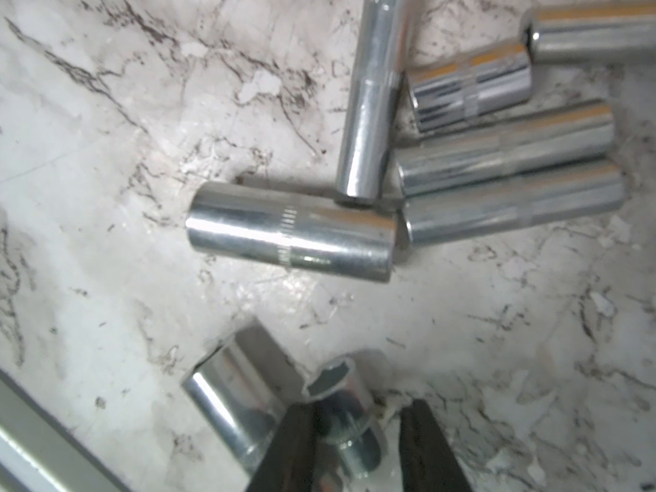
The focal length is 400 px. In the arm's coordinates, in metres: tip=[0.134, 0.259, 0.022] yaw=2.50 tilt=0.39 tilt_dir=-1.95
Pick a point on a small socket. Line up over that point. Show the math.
Small socket: pixel (350, 412)
Spot straight below the gripper: (364, 427)
Offset right in the picture: about -0.004 m
Offset up in the picture: about 0.003 m
Picture right, in the arm's axes = (cos(yaw), sin(yaw)) = (cos(2.50), sin(2.50)) = (-0.801, 0.598)
Picture up, in the arm's axes = (-sin(yaw), cos(yaw)) = (-0.598, -0.801)
Move = offset right * picture right + offset up * picture up = -0.004 * (-0.801, 0.598) + 0.003 * (-0.598, -0.801) = (0.001, -0.005) m
New position = tip + move = (0.134, 0.259) + (0.001, -0.005) = (0.135, 0.254) m
Distance to move = sqrt(0.001^2 + (-0.005)^2) = 0.005 m
Lined up before the move (within 0.02 m)? 0.005 < 0.02, so yes
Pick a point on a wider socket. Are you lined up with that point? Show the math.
Wider socket: pixel (228, 398)
Spot straight below the gripper: (364, 427)
Offset right in the picture: about -0.035 m
Offset up in the picture: about 0.003 m
Picture right, in the arm's axes = (cos(yaw), sin(yaw)) = (cos(2.50), sin(2.50)) = (-0.801, 0.598)
Picture up, in the arm's axes = (-sin(yaw), cos(yaw)) = (-0.598, -0.801)
Move = offset right * picture right + offset up * picture up = -0.035 * (-0.801, 0.598) + 0.003 * (-0.598, -0.801) = (0.026, -0.023) m
New position = tip + move = (0.134, 0.259) + (0.026, -0.023) = (0.160, 0.236) m
Distance to move = sqrt(0.026^2 + (-0.023)^2) = 0.035 m
Lined up (within 0.02 m)? 0.035 >= 0.02, so no
